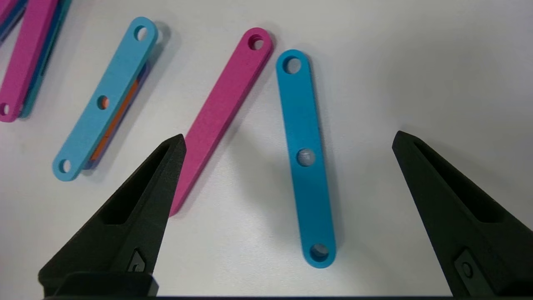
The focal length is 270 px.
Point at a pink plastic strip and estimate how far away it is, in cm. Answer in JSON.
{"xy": [248, 59], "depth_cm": 15.2}
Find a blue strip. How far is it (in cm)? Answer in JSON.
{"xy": [297, 93], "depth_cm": 14.6}
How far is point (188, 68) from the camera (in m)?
0.169
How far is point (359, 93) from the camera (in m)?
0.144
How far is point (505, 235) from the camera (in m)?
0.072
